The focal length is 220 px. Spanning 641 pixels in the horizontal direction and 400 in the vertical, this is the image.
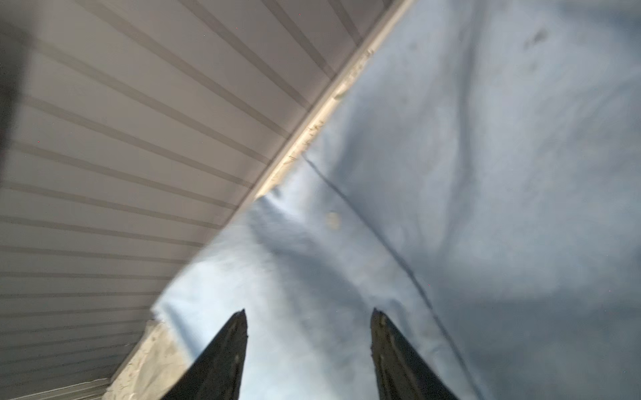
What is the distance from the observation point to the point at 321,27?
0.972ft

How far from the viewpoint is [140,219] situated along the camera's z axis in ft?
1.179

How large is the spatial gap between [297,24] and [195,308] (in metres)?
0.308

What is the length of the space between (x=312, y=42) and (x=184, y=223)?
1.129 ft

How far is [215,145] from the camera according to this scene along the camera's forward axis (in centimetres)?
33.5

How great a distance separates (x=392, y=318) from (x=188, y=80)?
31.8 centimetres

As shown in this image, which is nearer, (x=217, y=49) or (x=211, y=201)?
(x=217, y=49)

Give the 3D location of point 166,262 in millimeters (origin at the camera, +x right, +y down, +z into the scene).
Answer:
(-284, 122, 443)

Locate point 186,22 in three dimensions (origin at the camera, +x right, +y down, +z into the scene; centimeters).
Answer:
(-13.1, -17.2, 23.8)

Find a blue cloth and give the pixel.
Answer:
(450, 173)

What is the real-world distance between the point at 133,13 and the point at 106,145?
14.6 centimetres

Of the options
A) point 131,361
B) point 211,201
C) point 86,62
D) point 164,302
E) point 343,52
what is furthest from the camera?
point 131,361

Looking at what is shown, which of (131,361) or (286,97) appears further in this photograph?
(131,361)

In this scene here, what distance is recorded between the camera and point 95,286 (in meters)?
0.408

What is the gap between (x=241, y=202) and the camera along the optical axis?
427 mm

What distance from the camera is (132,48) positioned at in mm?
233

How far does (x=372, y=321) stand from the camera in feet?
0.289

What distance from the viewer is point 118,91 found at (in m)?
0.250
